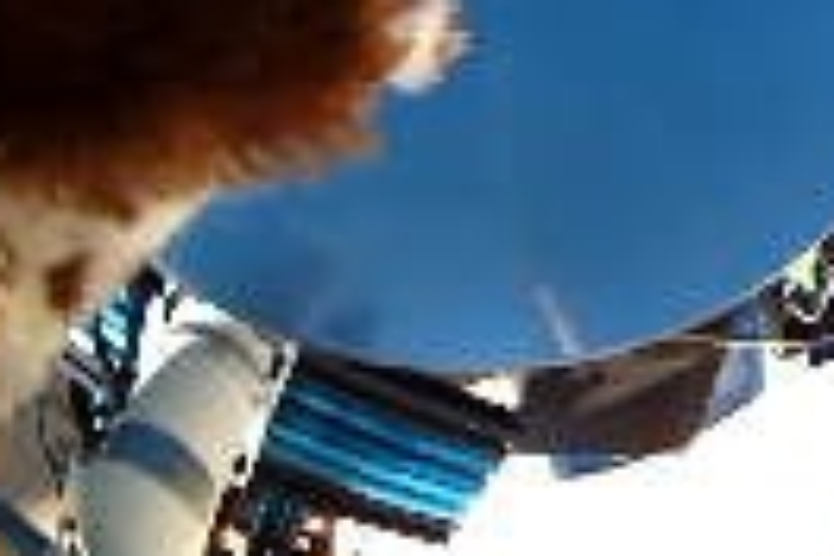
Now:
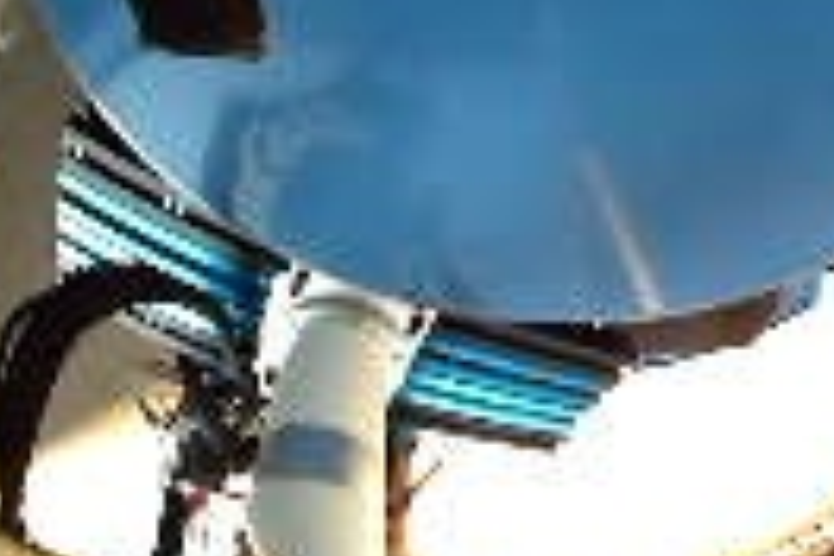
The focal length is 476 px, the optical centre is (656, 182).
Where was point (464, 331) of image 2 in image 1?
[341, 389]
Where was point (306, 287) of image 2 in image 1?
[176, 313]
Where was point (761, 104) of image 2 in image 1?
[600, 130]
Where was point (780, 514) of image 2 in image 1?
out of view
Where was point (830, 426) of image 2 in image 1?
[817, 550]
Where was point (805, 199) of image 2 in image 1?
[670, 236]
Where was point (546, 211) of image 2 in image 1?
[386, 235]
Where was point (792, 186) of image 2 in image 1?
[652, 220]
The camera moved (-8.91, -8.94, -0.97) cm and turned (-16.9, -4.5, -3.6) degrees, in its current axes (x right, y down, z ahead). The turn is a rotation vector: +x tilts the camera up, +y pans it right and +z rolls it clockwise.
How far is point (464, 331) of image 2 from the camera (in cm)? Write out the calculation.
Match in image 1: (341, 389)
Lens distortion: too large to triangulate
Estimated depth ≈ 41.2 cm
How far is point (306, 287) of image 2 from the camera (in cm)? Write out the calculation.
Match in image 1: (176, 313)
Lens distortion: too large to triangulate
Estimated depth ≈ 32.4 cm
